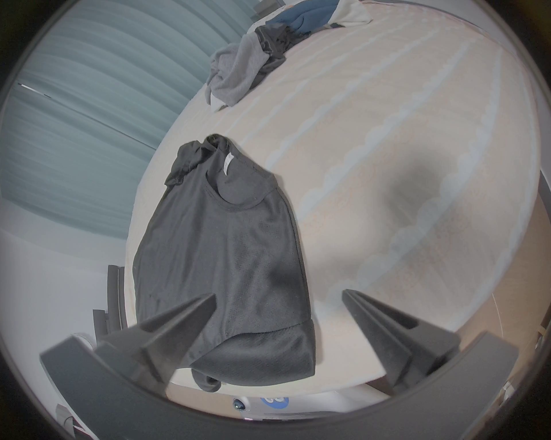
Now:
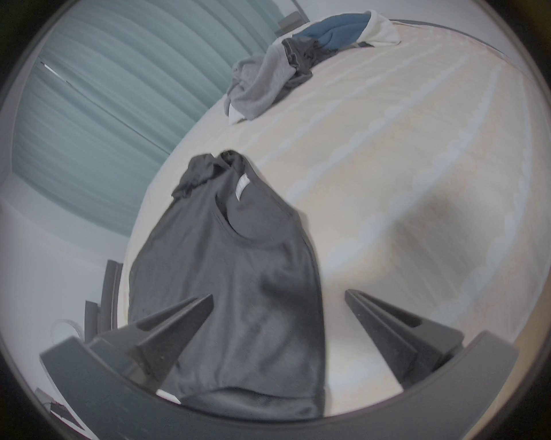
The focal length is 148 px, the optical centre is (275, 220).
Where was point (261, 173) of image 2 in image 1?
[243, 150]
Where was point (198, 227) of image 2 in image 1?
[193, 206]
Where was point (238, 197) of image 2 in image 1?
[225, 172]
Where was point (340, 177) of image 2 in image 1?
[307, 143]
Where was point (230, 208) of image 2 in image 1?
[219, 183]
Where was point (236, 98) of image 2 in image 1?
[216, 87]
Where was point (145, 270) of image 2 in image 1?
[148, 259]
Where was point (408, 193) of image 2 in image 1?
[362, 147]
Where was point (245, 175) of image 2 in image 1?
[230, 153]
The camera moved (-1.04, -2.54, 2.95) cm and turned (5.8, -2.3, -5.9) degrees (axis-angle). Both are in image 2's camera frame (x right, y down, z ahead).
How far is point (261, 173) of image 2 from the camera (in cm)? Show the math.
Same point in image 1: (243, 150)
Lens distortion: small
Without the rotation = (243, 150) rotated by (-5.8, 2.3, 5.9) degrees = (257, 165)
Shift in y = 165 − 173 = -8 px, too small to triangulate
Depth by eye ≈ 18.5 cm
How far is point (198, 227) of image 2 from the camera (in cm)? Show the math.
Same point in image 1: (193, 206)
Lens distortion: too large to triangulate
Depth by eye ≈ 21.1 cm
